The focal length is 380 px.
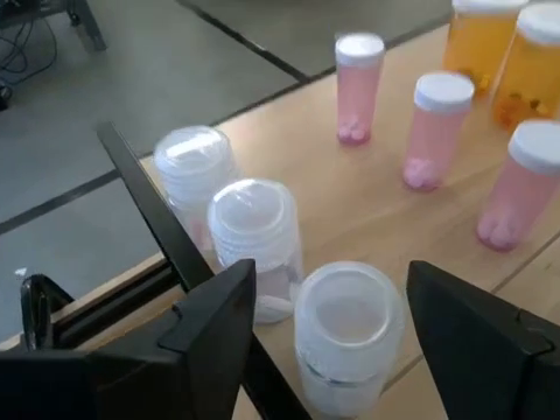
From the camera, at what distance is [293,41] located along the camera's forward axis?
2388 millimetres

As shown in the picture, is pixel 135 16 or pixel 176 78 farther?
pixel 135 16

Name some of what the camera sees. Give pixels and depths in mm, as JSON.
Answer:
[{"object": "orange bottles", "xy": [546, 58], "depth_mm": 206}, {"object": "pink bottles", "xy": [435, 128], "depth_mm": 183}]

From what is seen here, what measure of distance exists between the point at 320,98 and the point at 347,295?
0.661 ft

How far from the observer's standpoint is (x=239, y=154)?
0.254 m

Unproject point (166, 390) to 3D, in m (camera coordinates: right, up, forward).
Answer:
(-0.015, -0.023, 0.050)

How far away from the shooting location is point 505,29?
0.743 feet

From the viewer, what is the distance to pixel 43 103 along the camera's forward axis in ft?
7.227

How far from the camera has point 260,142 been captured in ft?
0.852

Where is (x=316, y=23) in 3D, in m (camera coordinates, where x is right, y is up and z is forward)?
(0.250, 1.251, 2.529)

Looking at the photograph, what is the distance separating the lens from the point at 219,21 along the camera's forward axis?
2.701 m

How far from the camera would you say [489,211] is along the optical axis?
178 mm

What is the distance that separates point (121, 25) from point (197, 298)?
3242 millimetres

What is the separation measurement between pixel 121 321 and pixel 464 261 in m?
0.293

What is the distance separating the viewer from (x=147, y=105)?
2076 millimetres

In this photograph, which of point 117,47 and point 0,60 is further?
point 117,47

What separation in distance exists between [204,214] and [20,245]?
167.1 centimetres

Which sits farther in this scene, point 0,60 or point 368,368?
point 0,60
